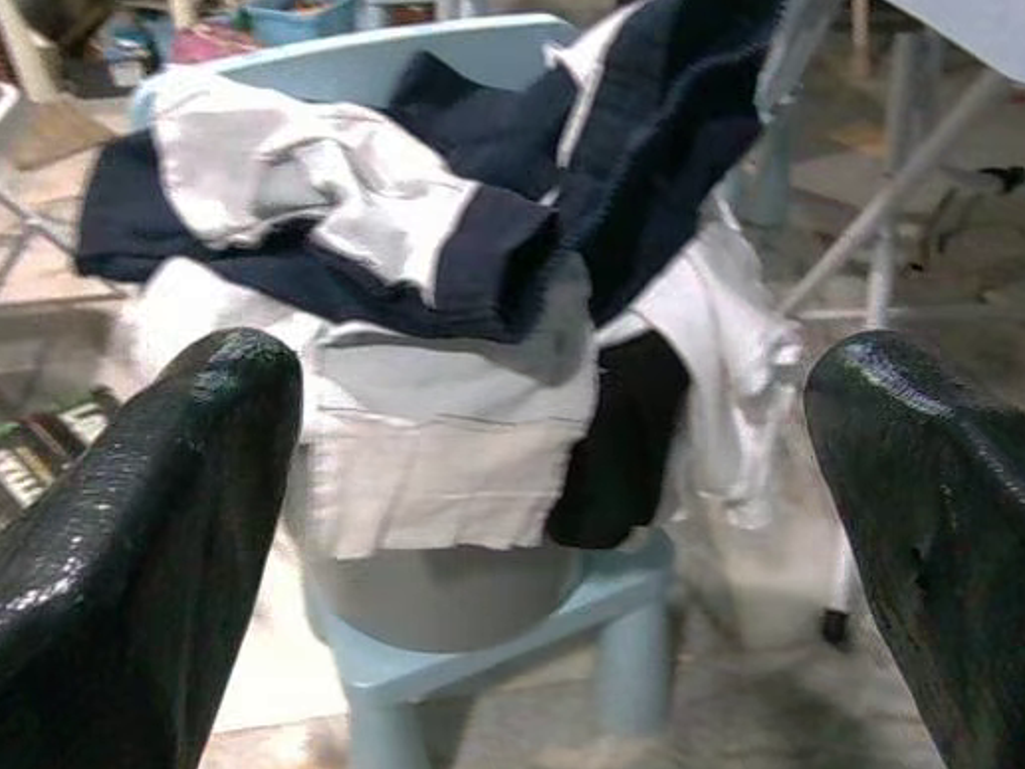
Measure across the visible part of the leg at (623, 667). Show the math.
Real size ≈ 6.8 cm
Edges: (599, 667), (669, 667)
Size in the image = 669 − 599 = 70 px
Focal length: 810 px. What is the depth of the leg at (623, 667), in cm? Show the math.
Depth = focal length × real size / size in the image = 810 × 6.8 / 70 = 78.7 cm
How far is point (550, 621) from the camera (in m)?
0.67
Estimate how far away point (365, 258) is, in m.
0.37
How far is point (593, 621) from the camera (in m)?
0.70
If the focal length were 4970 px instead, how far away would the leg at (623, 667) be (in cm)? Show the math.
Depth = focal length × real size / size in the image = 4970 × 6.8 / 70 = 482.8 cm
